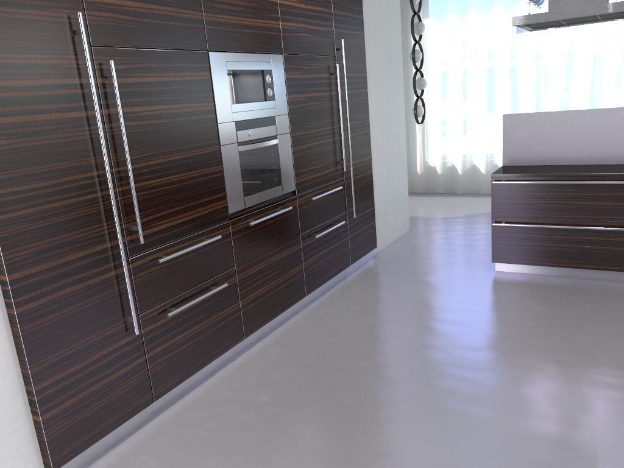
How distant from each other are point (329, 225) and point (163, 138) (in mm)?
1937

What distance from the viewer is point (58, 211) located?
2.32m

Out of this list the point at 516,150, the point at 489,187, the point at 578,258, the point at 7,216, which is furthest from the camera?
the point at 489,187

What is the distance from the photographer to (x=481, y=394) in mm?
2851

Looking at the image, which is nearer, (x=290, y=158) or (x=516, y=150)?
(x=290, y=158)

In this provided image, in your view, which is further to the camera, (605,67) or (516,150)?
(605,67)

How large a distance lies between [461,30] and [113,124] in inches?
244

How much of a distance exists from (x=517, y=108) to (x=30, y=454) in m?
7.01

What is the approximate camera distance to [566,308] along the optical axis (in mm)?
3805

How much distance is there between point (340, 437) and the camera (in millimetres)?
2602

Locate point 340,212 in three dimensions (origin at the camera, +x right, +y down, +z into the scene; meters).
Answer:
(0.25, -0.18, 4.64)

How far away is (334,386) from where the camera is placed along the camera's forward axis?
3.06 m

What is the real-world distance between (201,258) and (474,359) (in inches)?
67.7

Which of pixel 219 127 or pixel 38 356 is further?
pixel 219 127

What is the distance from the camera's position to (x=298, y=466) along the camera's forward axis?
2.42 metres

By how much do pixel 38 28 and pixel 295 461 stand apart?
2157mm

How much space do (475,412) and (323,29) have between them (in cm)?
301

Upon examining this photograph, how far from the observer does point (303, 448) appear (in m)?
2.55

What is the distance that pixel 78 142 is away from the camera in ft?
7.85

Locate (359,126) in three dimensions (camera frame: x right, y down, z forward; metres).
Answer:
(0.43, -0.97, 4.88)

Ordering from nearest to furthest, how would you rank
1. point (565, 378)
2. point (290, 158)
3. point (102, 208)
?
1. point (102, 208)
2. point (565, 378)
3. point (290, 158)

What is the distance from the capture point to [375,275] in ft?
15.9

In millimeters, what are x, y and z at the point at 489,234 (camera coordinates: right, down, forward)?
(1908, 10, 5804)
